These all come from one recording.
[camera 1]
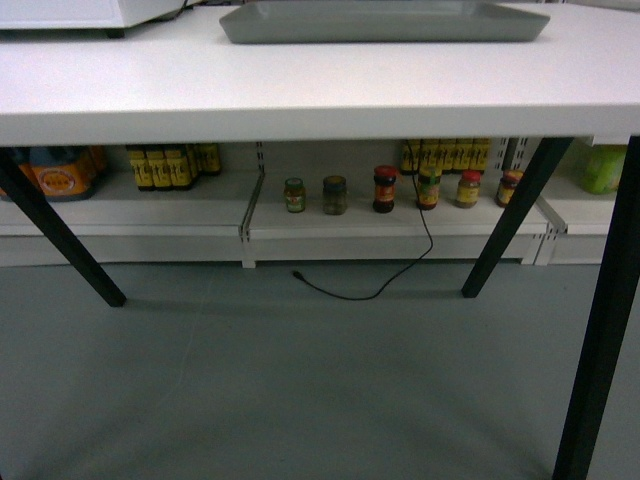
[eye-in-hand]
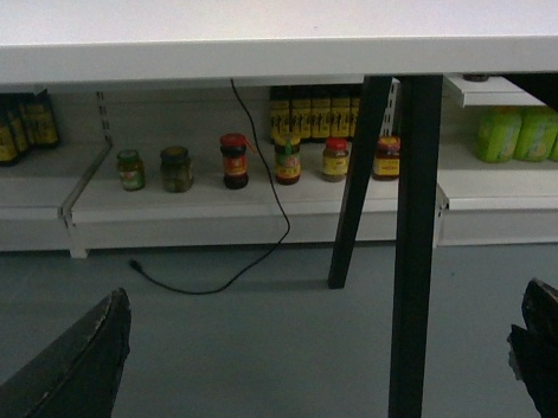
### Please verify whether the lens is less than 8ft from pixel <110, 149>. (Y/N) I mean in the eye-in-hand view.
Y

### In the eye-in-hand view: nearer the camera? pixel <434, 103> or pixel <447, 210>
Pixel <434, 103>

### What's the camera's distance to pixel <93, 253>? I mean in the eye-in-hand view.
4.2ft

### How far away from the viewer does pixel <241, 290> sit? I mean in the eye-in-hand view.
3.8ft

